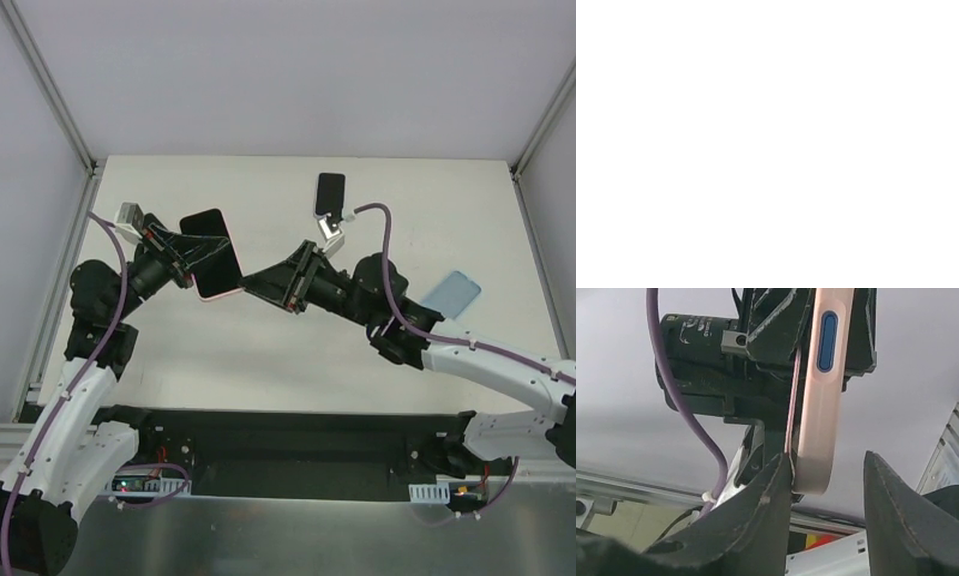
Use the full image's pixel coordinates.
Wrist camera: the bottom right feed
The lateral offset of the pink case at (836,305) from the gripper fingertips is 0.3 centimeters right.
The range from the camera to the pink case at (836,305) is 13.5 centimeters.
